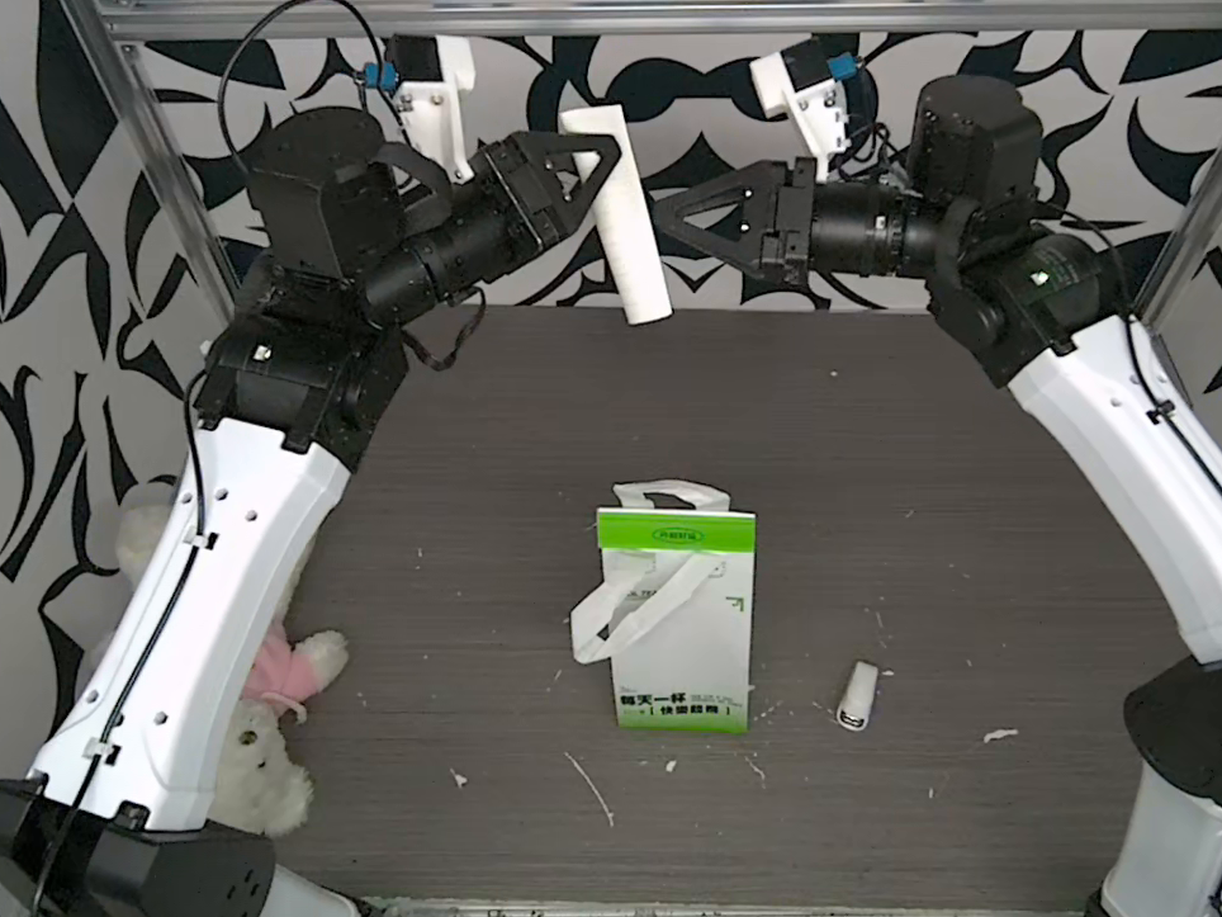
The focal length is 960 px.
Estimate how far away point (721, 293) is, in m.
1.264
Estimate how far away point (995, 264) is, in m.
0.535
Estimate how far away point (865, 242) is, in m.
0.581
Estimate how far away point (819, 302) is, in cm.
126.8
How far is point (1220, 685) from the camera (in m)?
0.473
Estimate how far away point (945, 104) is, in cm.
51.9
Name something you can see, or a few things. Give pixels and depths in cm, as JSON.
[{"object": "small white stapler", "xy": [856, 707], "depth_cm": 87.8}, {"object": "white teddy bear pink shirt", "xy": [263, 778], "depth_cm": 79.9}]
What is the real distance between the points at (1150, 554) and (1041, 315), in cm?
13.9
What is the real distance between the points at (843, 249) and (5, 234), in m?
0.723
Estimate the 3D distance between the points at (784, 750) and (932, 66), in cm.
70.7
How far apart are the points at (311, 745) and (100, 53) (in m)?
0.706
